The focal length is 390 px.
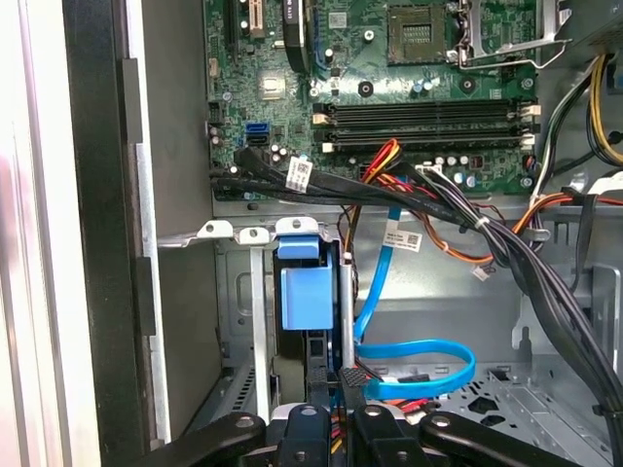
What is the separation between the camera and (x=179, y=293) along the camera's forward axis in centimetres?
22.9

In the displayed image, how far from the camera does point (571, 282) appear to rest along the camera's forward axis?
0.221 meters

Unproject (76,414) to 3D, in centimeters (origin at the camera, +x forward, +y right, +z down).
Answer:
(34.2, -20.9, 15.9)

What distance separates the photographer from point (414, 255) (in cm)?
31.2

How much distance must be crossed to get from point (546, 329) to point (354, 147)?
161mm

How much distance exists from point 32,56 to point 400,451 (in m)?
0.392

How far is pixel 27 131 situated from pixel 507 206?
396mm

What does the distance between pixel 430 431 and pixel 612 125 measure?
0.998 feet

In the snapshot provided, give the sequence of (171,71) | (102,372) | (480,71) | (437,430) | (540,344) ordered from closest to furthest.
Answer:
(437,430) < (102,372) < (171,71) < (540,344) < (480,71)

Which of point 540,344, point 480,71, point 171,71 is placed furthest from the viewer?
point 480,71

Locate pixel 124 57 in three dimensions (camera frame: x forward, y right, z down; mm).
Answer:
(145, -70, -68)

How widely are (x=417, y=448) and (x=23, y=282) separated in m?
0.368

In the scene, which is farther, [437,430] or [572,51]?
[572,51]

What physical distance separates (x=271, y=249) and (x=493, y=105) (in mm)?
210

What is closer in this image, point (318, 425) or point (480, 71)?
point (318, 425)

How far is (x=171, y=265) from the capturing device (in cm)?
22.0

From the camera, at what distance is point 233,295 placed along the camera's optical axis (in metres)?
0.319

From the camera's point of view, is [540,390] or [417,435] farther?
[540,390]

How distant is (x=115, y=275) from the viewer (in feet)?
0.483

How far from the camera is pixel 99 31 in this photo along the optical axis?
140 mm

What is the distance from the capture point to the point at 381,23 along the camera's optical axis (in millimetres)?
283

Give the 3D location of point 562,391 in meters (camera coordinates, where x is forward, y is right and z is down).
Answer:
(0.265, 0.176, 0.107)

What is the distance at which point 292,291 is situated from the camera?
161 millimetres
